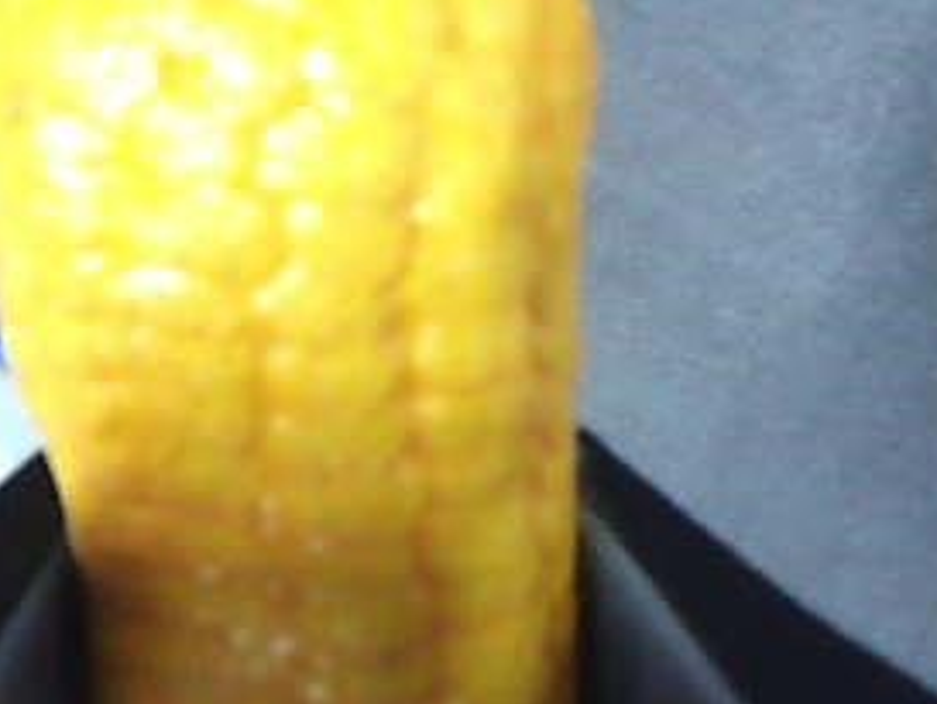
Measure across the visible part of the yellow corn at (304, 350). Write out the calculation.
Physical size ~ 3.7 cm
Opposite edges: (8, 355), (578, 346)
Size in pixels = sqrt((578 - 8)**2 + (355 - 346)**2) = 570 px
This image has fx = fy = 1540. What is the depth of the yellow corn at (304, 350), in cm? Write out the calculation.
Depth = focal length * physical size / size in pixels = 1540 * 3.7 / 570 = 10.0 cm
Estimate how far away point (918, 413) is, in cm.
32.3
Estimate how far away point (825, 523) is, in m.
0.323
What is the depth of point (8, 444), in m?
0.359
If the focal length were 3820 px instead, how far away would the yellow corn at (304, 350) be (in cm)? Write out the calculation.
Depth = focal length * physical size / size in pixels = 3820 * 3.7 / 570 = 24.8 cm
